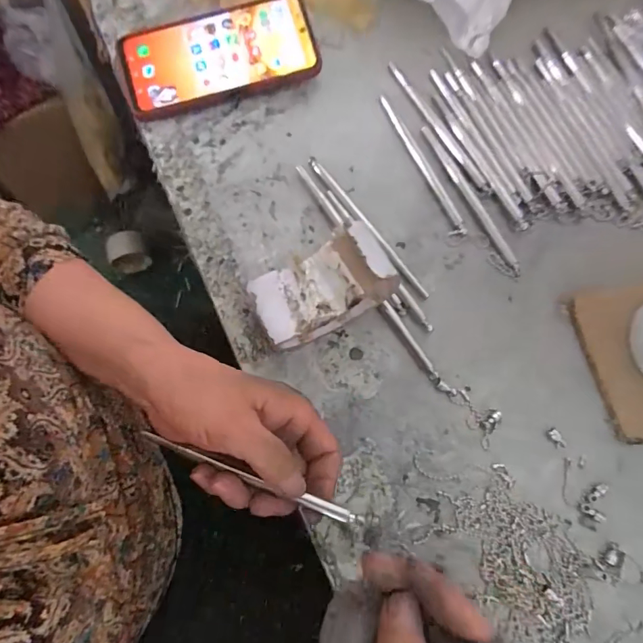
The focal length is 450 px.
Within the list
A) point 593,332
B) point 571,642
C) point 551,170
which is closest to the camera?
point 571,642

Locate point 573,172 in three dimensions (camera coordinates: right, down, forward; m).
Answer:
(0.208, -0.120, 0.401)

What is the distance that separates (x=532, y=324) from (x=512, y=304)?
22 mm

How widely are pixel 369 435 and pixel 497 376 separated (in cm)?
11.0

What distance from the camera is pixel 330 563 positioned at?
0.980 ft

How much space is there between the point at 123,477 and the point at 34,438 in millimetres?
79

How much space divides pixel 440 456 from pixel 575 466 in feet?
0.324

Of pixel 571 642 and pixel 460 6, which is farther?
pixel 460 6

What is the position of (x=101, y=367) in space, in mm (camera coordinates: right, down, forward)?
(-133, 29, 262)

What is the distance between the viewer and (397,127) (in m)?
0.409

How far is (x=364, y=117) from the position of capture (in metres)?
0.411

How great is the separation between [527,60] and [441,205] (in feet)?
0.554

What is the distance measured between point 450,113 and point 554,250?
5.85 inches

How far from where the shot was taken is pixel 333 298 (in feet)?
1.058

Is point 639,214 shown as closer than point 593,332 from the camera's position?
No

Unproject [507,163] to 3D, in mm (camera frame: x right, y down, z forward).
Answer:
(154, -129, 402)

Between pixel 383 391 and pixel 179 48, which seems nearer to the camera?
pixel 383 391

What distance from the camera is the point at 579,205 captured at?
1.306 ft

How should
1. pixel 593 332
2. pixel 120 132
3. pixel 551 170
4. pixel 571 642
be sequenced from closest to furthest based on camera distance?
pixel 571 642 < pixel 593 332 < pixel 551 170 < pixel 120 132

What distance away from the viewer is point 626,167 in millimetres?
409

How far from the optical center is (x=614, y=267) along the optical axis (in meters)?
0.383

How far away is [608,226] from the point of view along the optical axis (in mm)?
398

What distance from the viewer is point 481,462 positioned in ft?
1.070
